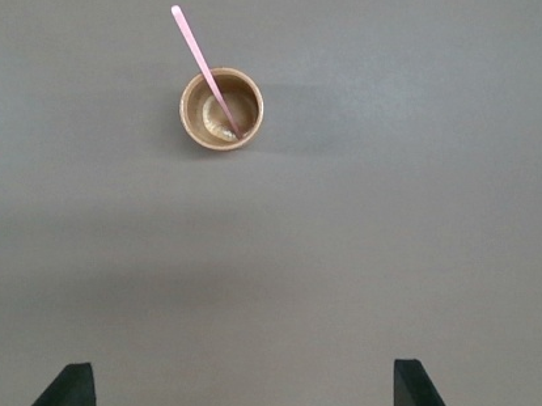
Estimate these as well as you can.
Prompt: Say whether the pink chopstick seen at [199, 58] is located less than 0.2 m from the camera that shot this. Format: JSON
Response: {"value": false}

Prompt: Find the depth of the orange-brown cup seen at [221, 108]. Answer in m. Format: JSON
Response: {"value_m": 0.54}

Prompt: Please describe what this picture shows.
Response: A thin pink stick rests in a small brown cup on a plain grey surface, with two dark gripper fingertips visible at the lower edge.

Prompt: Looking at this photo, what's the depth of the surface at [405, 262] (m)? Format: JSON
Response: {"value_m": 0.63}

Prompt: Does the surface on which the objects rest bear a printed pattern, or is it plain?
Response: The surface is plain grey, with no printed pattern.

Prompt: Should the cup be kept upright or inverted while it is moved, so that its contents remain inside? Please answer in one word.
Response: Upright

